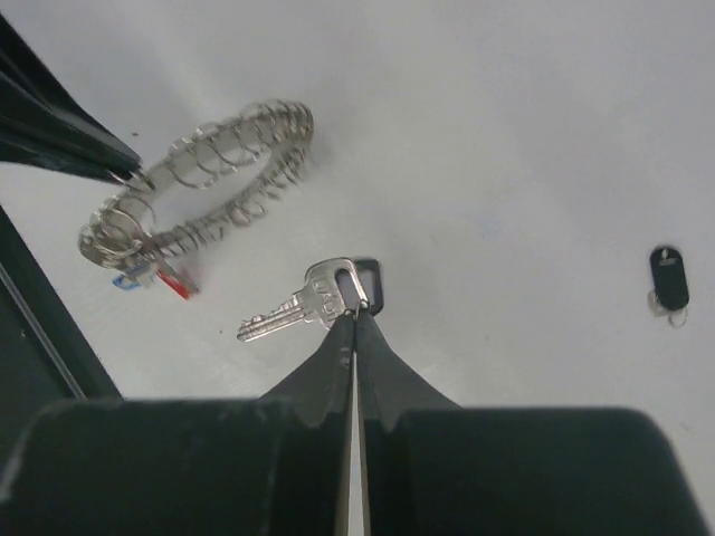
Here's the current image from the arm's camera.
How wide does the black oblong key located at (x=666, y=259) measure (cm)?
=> 2.2
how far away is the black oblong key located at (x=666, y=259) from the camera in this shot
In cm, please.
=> 32.1
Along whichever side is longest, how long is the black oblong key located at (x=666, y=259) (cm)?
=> 4.9
